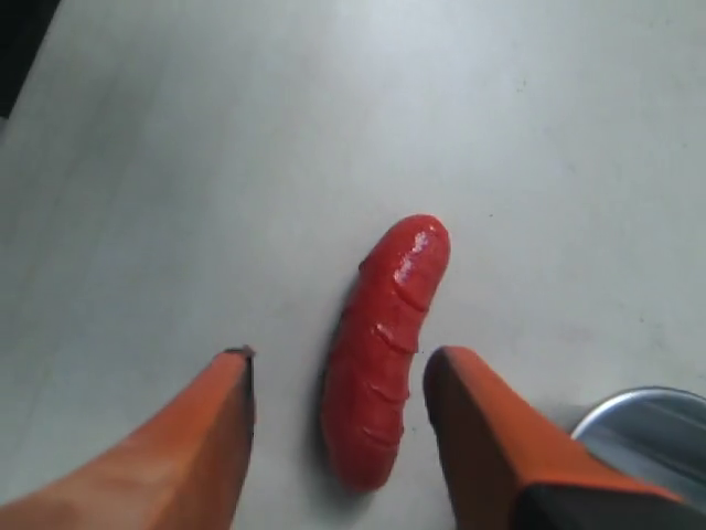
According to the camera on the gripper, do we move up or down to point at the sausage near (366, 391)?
Down.
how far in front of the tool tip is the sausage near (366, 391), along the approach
~0.040 m.
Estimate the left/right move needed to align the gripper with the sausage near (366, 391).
0.006 m right.
